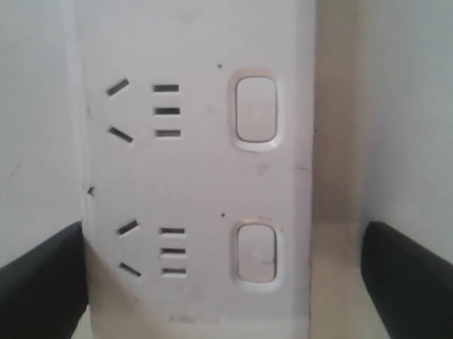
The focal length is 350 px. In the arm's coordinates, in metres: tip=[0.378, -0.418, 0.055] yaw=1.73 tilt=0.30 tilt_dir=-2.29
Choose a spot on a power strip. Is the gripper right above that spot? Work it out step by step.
Power strip: at (191, 177)
Spot straight below the gripper: (230, 246)
Gap right in the picture ~ -0.007 m
Gap up in the picture ~ 0.028 m
Picture right, in the arm's axes = (cos(yaw), sin(yaw)) = (cos(1.73), sin(1.73)) = (-0.159, 0.987)
Picture up, in the arm's axes = (-sin(yaw), cos(yaw)) = (-0.987, -0.159)
Move = gap right * picture right + gap up * picture up = -0.007 * (-0.159, 0.987) + 0.028 * (-0.987, -0.159) = (-0.027, -0.011) m
Target = tip + move = (0.378, -0.418) + (-0.027, -0.011) = (0.351, -0.429) m
Distance to move = sqrt((-0.027)**2 + (-0.011)**2) = 0.029 m
Lined up (within 0.02 m)? 0.029 >= 0.02, so no
